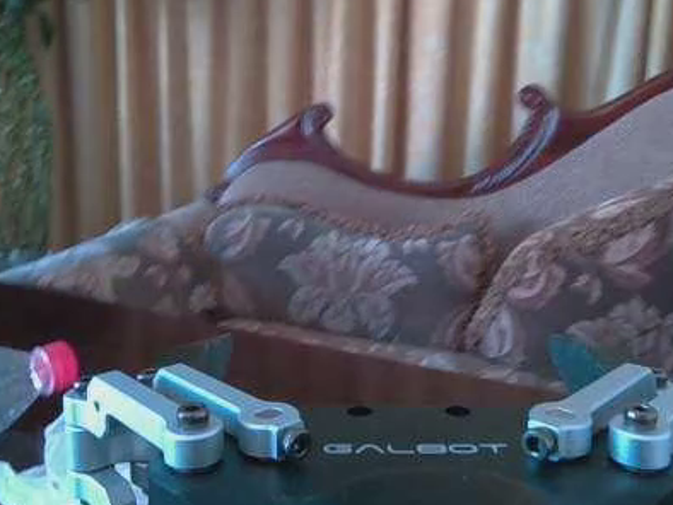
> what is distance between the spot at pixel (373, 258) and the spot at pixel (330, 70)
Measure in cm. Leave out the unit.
100.2
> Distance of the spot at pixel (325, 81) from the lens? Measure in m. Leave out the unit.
2.325
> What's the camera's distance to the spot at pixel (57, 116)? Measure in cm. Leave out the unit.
274.4
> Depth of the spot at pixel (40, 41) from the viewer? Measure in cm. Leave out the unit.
225.4
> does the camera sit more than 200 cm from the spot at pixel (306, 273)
No.
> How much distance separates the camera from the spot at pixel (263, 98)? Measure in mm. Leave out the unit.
2450
